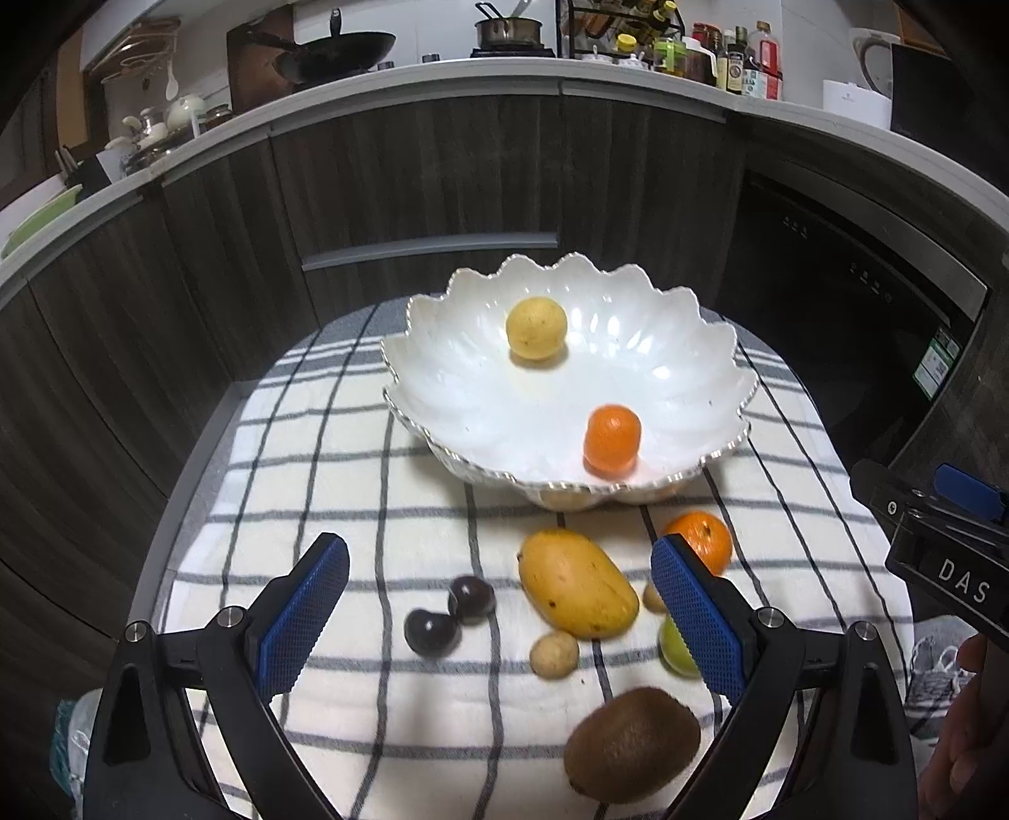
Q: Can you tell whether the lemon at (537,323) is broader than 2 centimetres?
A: Yes.
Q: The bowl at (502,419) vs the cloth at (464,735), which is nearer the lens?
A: cloth
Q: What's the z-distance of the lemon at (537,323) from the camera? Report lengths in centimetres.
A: 31.2
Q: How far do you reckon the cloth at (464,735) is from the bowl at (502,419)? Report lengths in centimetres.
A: 22.5
